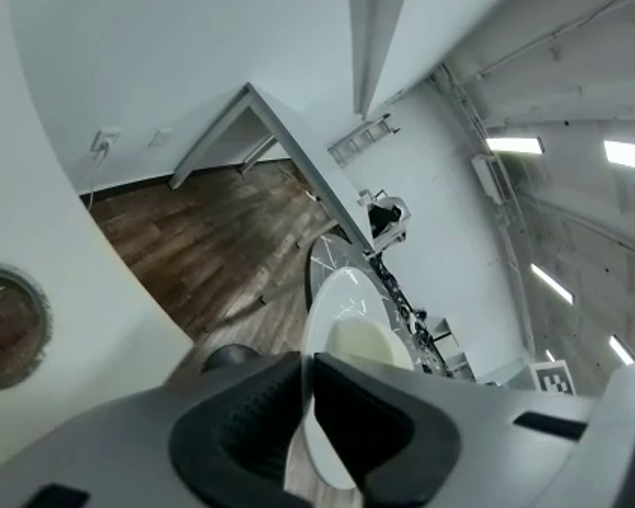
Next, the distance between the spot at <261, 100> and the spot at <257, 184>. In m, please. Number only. 1.27
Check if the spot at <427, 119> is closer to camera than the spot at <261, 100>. No
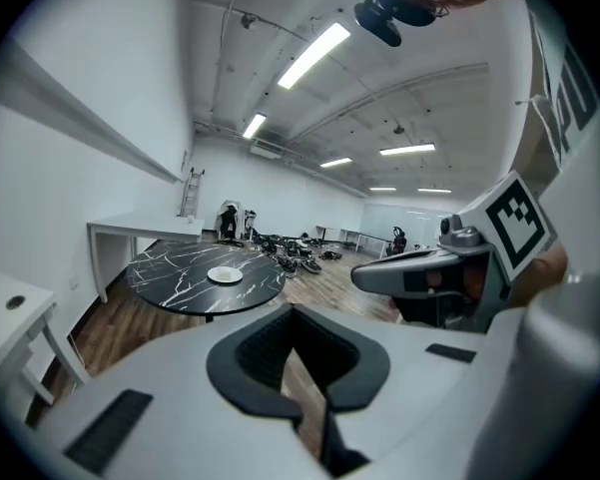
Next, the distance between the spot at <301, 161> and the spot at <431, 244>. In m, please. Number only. 5.79
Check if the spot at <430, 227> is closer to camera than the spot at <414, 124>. No
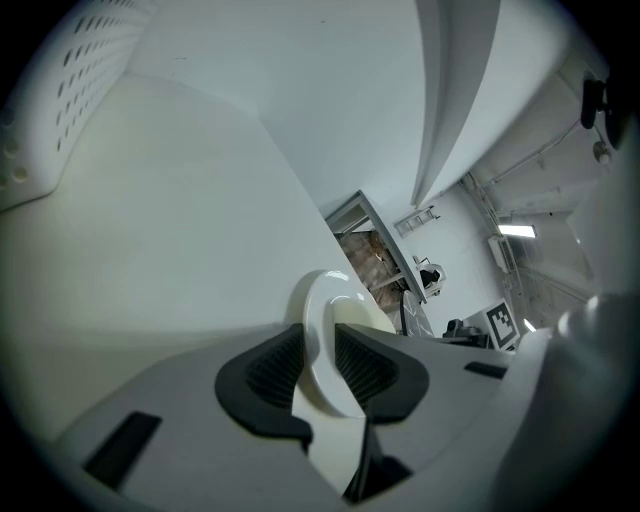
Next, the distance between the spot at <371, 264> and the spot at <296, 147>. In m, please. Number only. 2.62
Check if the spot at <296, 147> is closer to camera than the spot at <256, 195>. No
